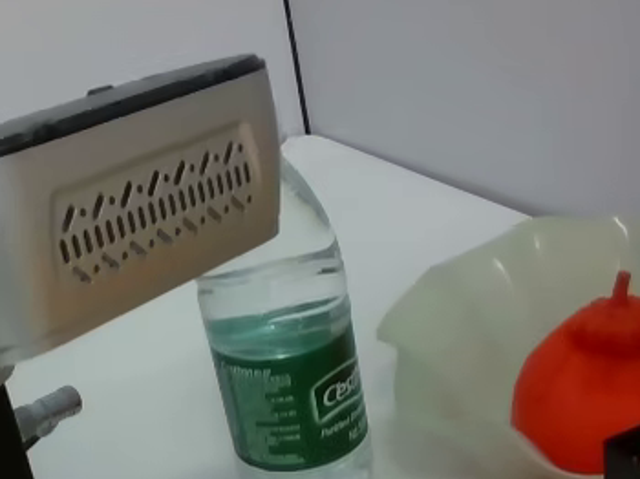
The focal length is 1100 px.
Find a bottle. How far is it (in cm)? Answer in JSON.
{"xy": [275, 308], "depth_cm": 42.3}
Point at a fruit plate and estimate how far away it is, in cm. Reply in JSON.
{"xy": [469, 322], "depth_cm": 51.6}
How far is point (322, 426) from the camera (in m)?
0.445
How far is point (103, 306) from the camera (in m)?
0.259
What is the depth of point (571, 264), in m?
0.534
